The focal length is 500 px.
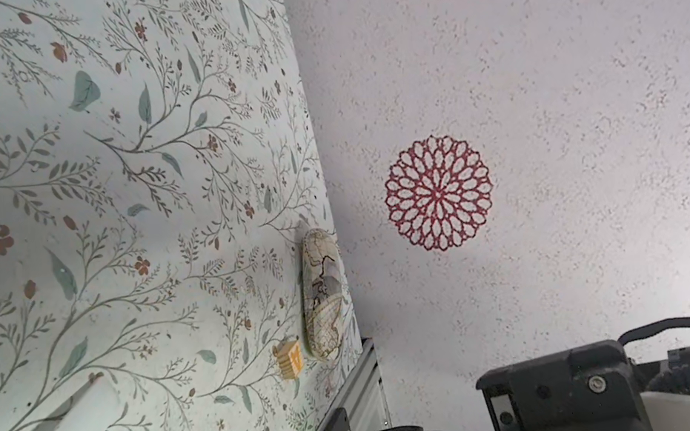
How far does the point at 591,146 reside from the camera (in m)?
0.727

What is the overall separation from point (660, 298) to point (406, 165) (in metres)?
0.433

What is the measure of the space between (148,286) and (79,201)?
0.244ft

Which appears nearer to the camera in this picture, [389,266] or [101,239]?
[101,239]

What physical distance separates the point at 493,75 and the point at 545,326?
0.376m

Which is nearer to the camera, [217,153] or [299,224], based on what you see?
[217,153]

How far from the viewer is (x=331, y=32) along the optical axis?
80.8 centimetres

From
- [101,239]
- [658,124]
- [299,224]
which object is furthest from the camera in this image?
[658,124]

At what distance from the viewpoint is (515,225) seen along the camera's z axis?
0.771 m

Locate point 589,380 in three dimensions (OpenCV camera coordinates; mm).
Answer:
(98, 62, 189)

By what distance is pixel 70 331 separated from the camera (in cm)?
29.6

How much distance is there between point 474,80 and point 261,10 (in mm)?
316

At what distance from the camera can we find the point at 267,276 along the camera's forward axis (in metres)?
0.544

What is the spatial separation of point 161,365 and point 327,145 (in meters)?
0.526

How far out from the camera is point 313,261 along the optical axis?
2.035 feet

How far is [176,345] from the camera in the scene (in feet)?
1.248

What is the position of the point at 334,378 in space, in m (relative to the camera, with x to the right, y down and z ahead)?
(-0.015, 0.210, 0.662)

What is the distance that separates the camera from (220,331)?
436 millimetres

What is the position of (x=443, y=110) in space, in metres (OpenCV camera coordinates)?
(0.151, -0.146, 0.780)

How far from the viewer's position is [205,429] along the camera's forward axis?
38.7cm

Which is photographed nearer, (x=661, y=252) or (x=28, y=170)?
(x=28, y=170)

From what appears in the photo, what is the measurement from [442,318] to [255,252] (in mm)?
410

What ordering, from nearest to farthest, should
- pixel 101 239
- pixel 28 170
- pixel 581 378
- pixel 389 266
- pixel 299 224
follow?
pixel 581 378 < pixel 28 170 < pixel 101 239 < pixel 299 224 < pixel 389 266
